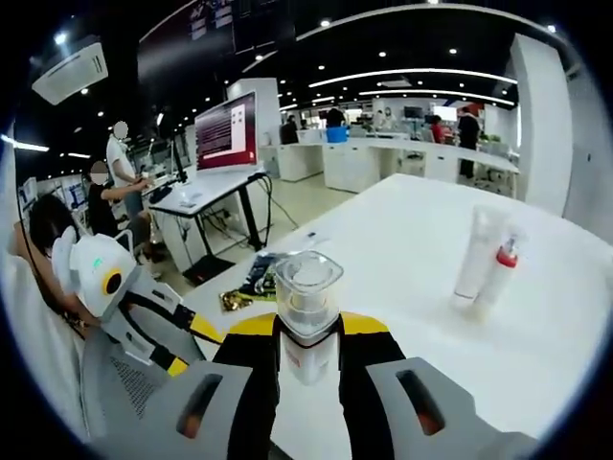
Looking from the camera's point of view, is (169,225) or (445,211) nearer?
(445,211)

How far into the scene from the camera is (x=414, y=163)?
4.120 m

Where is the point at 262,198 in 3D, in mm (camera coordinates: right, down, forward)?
(-484, -291, 2113)

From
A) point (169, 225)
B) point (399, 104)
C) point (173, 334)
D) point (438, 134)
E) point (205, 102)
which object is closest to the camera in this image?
point (173, 334)

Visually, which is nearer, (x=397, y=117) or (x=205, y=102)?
(x=205, y=102)

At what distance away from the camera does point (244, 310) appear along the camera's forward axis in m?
0.339

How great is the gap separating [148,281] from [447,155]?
243.9 cm

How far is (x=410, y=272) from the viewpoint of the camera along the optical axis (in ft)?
1.213

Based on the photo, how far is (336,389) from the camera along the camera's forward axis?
195 mm

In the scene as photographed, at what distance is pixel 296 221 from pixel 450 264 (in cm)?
199.5

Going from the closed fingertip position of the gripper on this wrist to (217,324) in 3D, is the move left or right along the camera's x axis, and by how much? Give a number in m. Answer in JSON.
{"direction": "left", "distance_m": 0.174}

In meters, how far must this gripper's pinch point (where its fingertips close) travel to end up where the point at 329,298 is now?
0.047

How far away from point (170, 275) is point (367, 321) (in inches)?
83.54

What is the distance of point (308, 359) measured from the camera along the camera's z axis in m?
0.108

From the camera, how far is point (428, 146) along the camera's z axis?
7.531 ft

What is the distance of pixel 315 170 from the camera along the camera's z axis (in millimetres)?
3952

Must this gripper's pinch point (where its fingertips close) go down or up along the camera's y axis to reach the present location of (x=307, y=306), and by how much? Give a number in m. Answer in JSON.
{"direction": "up", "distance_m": 0.021}

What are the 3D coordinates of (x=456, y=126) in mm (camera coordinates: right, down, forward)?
(3434, -2301, 3339)

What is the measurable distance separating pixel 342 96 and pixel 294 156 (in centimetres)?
324.7

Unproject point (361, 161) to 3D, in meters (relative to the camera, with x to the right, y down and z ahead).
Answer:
(0.730, -0.887, 2.616)

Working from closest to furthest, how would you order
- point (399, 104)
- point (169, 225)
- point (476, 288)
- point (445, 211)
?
point (476, 288), point (445, 211), point (169, 225), point (399, 104)

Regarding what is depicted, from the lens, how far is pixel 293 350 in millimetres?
106

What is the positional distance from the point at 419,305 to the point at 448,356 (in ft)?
0.371

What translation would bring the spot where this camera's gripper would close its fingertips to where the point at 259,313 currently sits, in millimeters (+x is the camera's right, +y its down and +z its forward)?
(-99, 101, 201)

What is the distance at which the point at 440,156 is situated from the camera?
1786 mm

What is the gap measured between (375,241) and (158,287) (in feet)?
1.507

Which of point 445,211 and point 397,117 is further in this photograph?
point 397,117
